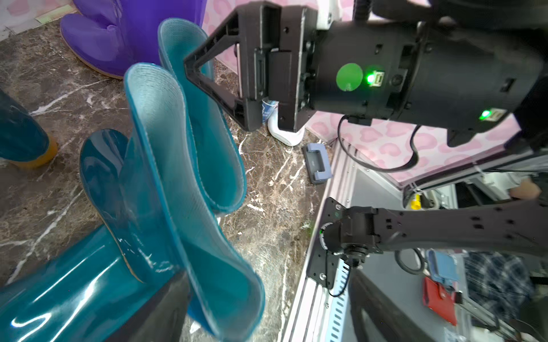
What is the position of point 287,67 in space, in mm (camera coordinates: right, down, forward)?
(12, -57, 114)

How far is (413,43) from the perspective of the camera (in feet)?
0.35

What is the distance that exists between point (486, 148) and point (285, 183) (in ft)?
1.68

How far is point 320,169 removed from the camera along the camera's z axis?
540mm

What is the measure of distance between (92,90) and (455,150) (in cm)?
87.5

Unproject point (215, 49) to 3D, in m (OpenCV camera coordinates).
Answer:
(-0.035, -0.077, 0.130)

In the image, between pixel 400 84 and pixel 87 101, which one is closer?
pixel 400 84

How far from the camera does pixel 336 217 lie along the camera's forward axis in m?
0.51

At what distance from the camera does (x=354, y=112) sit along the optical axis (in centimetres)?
13.4

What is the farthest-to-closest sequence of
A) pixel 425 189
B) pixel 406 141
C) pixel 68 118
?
pixel 425 189 > pixel 406 141 > pixel 68 118

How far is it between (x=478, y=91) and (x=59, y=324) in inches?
17.63

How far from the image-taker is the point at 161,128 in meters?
0.12

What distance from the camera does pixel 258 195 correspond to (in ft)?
1.47

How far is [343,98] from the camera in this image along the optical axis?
0.13 metres

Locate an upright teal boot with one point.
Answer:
[154, 148]

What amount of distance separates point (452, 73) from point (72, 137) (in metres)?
0.50

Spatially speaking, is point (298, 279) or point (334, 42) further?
point (298, 279)

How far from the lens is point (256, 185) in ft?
1.49
